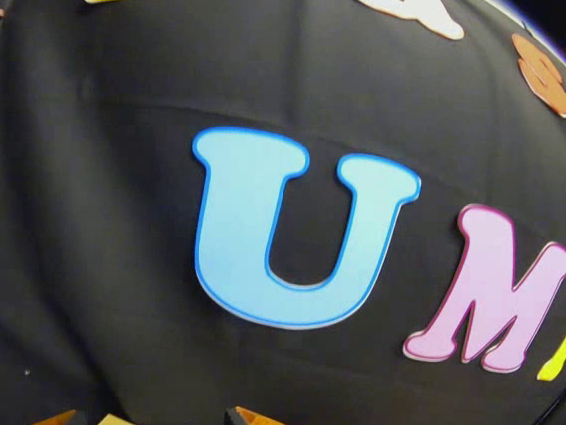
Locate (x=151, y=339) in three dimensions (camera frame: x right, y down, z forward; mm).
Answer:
(-201, 230, 437)

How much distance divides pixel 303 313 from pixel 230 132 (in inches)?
12.17

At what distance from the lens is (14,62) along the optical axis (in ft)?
1.23

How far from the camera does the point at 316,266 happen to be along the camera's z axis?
0.45 m

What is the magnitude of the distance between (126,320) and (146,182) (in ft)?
0.82

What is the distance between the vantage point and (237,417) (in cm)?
11.4

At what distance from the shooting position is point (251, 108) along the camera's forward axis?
0.44 meters

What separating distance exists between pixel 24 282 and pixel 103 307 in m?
0.18

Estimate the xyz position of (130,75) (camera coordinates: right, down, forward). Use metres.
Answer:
(-0.209, -0.257, 0.422)

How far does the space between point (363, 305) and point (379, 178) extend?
8.12 inches

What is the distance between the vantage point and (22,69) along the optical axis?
0.38m

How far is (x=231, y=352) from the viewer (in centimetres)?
45.2

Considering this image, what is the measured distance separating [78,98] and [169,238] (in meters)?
0.30

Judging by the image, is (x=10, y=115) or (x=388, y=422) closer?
(x=10, y=115)

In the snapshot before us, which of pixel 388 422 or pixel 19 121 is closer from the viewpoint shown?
pixel 19 121

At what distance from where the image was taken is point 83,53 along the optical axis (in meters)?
0.41

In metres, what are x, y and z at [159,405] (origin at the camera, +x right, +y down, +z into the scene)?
(-0.194, 0.392, 0.442)

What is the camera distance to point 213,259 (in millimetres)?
441

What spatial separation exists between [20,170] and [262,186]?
0.40 meters

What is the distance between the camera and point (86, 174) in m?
0.41
